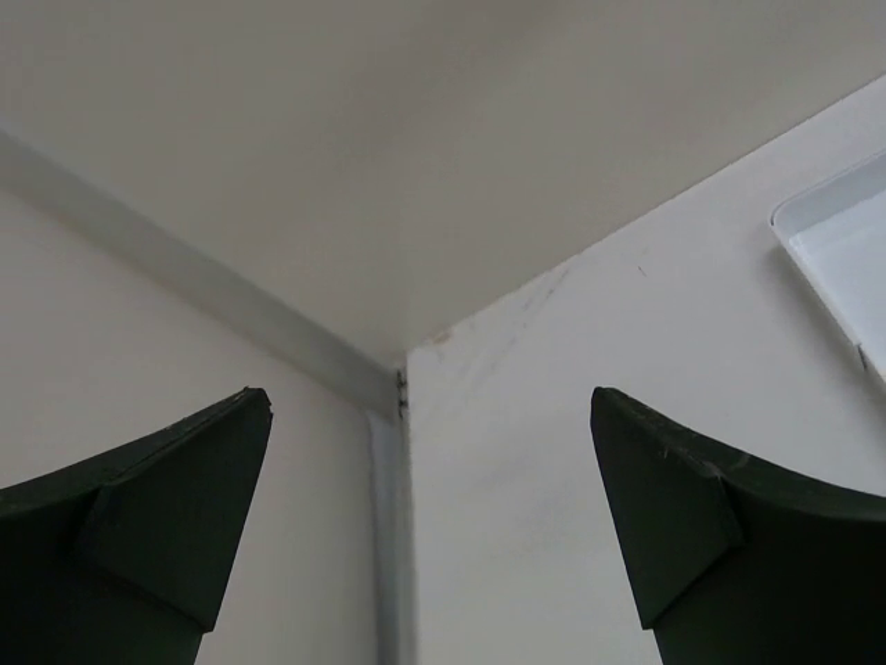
[INFO] the white tray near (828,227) lateral position vs fingertips: 29.9 cm right
[INFO] the white tray offset from the jaw tips along pointing direction: 24.3 cm
